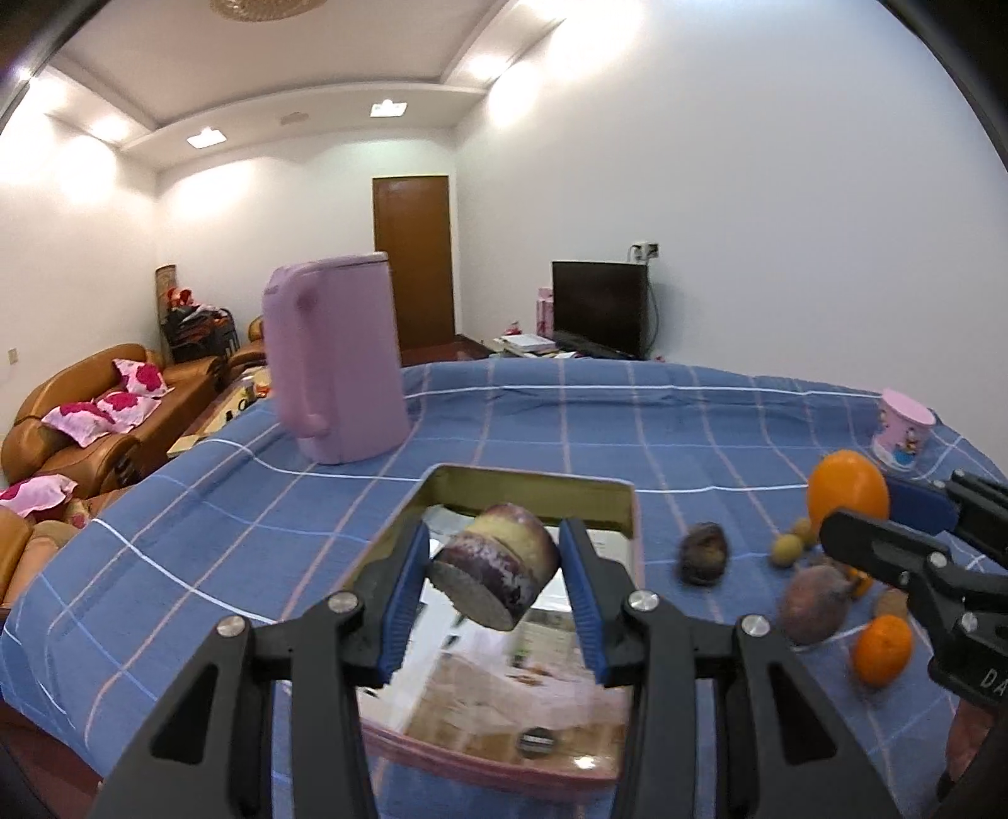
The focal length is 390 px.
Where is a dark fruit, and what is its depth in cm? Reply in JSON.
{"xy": [702, 551], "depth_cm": 21.8}
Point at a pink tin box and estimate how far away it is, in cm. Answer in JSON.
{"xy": [534, 491], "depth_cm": 27.8}
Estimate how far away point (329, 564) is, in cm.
24.6
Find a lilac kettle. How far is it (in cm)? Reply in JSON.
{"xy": [336, 370], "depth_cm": 35.7}
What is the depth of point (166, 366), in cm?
274.3
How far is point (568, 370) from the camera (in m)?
0.48
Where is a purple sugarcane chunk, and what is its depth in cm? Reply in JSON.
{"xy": [493, 571], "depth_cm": 9.8}
